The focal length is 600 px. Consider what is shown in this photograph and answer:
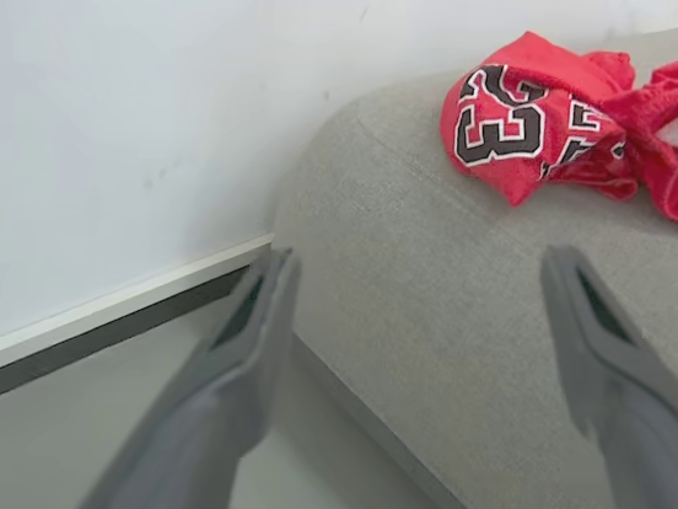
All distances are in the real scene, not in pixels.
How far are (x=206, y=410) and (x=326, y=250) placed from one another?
45.0 centimetres

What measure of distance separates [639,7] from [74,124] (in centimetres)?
110.0

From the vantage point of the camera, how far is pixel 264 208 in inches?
28.56

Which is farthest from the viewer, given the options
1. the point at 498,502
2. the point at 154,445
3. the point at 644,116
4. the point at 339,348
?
the point at 339,348

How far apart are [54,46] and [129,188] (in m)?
0.16

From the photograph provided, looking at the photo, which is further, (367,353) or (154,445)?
(367,353)

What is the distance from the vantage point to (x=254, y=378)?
8.7 cm

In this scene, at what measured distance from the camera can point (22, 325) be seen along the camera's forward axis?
1.929ft

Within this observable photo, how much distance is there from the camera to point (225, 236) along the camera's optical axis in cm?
71.0

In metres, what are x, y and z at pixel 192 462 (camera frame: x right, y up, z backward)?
(-0.017, -0.024, -0.073)

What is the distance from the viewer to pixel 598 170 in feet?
1.40

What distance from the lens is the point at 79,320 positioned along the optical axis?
613 mm

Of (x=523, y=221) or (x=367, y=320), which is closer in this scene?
(x=523, y=221)

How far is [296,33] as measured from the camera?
1.941ft

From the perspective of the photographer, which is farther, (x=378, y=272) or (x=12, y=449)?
(x=12, y=449)

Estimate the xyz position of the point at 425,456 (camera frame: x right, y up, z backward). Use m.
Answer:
(0.075, -0.171, -0.512)

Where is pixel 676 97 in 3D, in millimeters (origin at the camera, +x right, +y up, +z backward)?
(221, 102, -364)

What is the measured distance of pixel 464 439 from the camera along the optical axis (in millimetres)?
465

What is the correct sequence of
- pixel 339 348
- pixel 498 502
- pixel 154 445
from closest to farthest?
pixel 154 445, pixel 498 502, pixel 339 348

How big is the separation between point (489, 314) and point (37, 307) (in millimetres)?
418

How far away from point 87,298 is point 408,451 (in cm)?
34.7

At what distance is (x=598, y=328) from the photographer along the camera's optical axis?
8.0 cm

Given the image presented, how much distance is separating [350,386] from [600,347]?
497 millimetres
